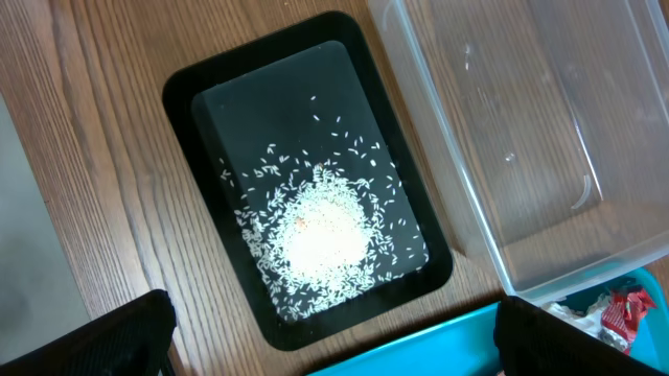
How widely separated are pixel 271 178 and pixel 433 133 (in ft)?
0.541

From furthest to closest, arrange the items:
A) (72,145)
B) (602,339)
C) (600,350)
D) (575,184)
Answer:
(575,184) > (72,145) > (602,339) > (600,350)

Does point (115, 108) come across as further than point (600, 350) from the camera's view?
Yes

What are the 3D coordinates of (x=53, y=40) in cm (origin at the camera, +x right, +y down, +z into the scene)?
(-27.5, -14.5, 32.8)

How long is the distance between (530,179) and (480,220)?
0.145m

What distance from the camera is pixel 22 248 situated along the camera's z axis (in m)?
1.120

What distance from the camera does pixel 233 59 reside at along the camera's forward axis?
0.309m

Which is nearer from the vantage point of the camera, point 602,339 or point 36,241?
point 602,339

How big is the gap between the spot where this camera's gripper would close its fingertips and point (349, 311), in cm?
26.3

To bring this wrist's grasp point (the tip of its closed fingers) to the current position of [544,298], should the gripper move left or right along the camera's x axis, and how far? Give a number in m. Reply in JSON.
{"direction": "right", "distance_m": 0.158}

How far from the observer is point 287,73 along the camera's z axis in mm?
336

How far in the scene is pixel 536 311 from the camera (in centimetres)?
8.0

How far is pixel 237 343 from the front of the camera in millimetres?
344

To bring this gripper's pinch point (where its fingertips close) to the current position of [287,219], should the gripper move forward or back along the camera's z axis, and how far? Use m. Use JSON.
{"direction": "forward", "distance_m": 0.245}

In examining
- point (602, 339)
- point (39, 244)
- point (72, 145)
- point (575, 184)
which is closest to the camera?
point (602, 339)

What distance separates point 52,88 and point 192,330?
0.905ft

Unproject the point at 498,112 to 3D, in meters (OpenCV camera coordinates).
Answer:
(0.169, -0.080, 0.351)

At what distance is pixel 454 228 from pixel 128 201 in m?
0.330

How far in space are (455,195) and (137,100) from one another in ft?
1.067

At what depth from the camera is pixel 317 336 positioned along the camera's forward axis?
0.324 m

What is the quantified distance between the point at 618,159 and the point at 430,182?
204mm

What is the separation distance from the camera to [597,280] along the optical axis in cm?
25.4

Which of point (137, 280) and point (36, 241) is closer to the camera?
point (137, 280)

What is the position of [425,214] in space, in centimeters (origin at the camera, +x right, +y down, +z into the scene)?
(9.1, 2.6, 34.1)

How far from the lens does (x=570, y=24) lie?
1.155 ft

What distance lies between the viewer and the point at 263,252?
340 mm

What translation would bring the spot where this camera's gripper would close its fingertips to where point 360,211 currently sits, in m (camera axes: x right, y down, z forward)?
(0.026, -0.011, 0.248)
